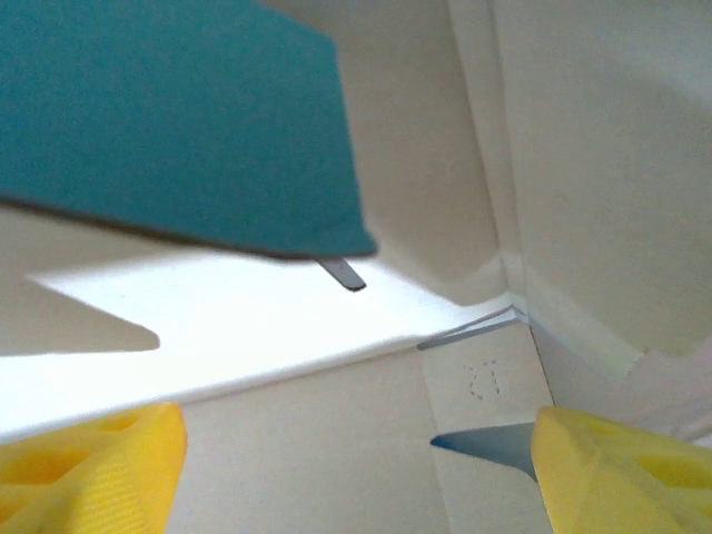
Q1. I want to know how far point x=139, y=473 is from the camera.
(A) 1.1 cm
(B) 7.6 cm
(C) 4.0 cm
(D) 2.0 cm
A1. (B)

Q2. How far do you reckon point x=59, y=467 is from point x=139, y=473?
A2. 1.2 cm.

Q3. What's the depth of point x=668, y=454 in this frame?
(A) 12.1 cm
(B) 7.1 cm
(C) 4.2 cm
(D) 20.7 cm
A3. (B)

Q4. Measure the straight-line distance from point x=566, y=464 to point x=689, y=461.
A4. 1.9 cm.

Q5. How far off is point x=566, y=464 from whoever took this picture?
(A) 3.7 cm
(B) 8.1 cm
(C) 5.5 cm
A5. (B)

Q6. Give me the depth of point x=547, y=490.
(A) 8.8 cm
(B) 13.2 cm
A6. (A)

